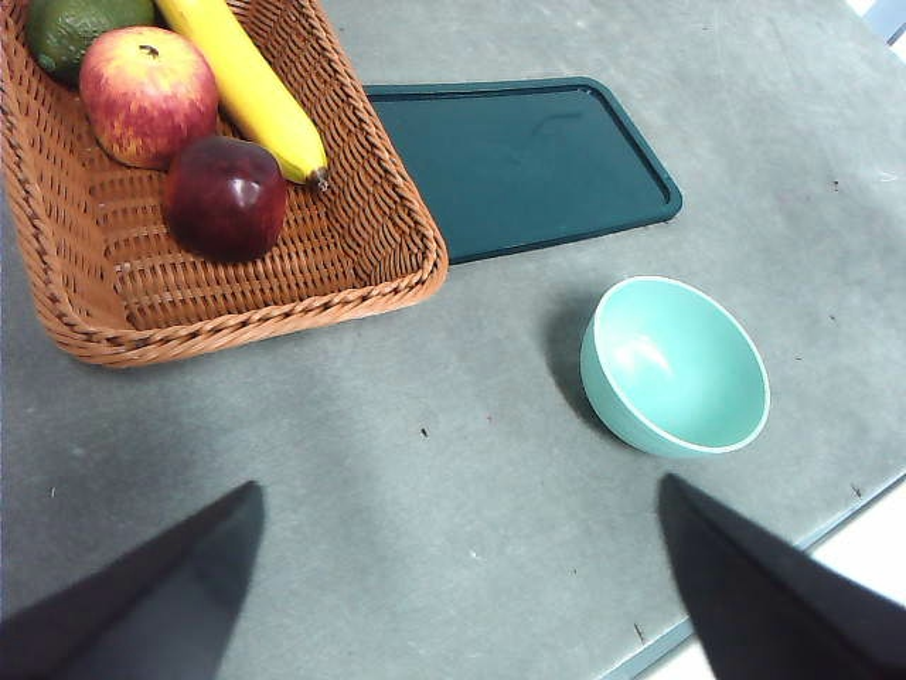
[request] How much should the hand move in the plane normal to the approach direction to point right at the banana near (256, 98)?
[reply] left: 12.3 cm / up: 7.2 cm
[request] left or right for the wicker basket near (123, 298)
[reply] left
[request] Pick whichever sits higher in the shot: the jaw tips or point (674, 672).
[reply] the jaw tips
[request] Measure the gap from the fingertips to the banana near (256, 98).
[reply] about 33.5 cm
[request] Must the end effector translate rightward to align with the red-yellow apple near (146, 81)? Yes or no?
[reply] no
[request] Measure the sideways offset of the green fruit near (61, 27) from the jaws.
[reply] left: 22.1 cm
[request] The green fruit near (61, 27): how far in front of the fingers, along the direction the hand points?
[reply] about 28.5 cm
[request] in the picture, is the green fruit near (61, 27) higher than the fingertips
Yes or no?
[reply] yes
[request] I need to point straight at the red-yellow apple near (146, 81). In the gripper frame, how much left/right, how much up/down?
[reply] left: 16.2 cm / up: 8.0 cm
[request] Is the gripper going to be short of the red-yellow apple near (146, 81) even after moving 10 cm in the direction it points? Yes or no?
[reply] yes
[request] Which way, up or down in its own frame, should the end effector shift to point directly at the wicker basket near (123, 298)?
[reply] down
